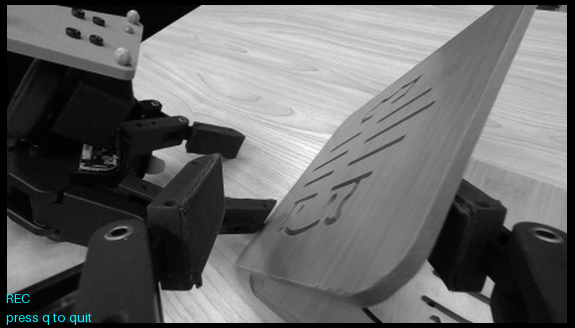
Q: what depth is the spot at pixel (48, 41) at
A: 9.3 centimeters
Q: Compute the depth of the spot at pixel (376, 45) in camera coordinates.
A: 29.8 centimeters
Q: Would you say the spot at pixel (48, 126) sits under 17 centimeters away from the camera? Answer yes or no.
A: yes
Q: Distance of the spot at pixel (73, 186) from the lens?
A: 11.8 centimeters
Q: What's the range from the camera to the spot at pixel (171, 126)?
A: 18.9 centimeters
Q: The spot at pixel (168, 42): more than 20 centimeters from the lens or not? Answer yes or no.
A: yes
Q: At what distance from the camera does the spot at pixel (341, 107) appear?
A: 24.8 centimeters
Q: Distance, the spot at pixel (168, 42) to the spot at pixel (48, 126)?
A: 32.4 centimeters
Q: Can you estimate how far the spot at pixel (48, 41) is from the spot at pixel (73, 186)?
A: 5.7 centimeters
